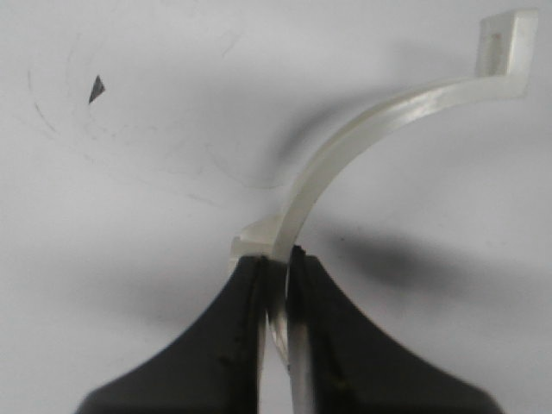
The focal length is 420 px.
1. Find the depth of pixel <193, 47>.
About 16.4 cm from the camera.
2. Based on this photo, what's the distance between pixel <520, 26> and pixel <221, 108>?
10.4 cm or so.
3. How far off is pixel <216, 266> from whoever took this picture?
17.8 cm.
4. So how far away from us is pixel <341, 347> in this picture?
Its depth is about 7.5 cm.
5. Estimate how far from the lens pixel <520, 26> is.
The camera is 12.6 cm from pixel <520, 26>.
